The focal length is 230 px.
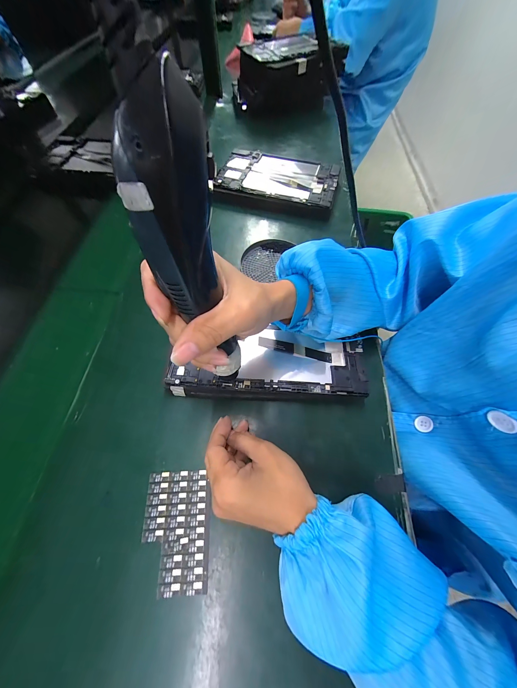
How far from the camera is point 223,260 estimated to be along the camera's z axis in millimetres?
180

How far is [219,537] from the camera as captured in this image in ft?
0.743

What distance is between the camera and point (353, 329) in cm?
28.4

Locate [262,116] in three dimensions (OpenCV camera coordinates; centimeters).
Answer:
(0.9, -58.8, 61.4)

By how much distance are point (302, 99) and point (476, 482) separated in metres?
0.839

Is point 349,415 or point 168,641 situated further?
point 349,415

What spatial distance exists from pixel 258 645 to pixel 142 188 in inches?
13.33

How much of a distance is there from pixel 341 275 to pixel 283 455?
189 millimetres

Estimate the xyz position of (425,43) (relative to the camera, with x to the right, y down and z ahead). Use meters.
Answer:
(0.592, -1.070, 0.864)

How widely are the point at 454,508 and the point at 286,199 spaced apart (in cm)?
49.4

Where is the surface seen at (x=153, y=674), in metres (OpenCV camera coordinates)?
(-0.087, 0.272, 0.183)

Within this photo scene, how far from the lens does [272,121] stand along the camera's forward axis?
62.7cm

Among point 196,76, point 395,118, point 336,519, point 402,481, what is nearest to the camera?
point 336,519

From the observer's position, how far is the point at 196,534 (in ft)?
0.738

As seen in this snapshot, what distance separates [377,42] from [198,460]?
1237mm

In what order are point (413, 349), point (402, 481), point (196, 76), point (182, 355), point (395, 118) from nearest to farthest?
point (182, 355), point (402, 481), point (413, 349), point (196, 76), point (395, 118)

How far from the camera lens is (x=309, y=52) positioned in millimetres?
517

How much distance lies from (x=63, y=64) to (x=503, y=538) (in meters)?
1.753

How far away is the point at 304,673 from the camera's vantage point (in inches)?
7.34

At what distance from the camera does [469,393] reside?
21.8cm

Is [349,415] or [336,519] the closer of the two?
[336,519]

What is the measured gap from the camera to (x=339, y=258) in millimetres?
236

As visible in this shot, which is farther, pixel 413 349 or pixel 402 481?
pixel 413 349
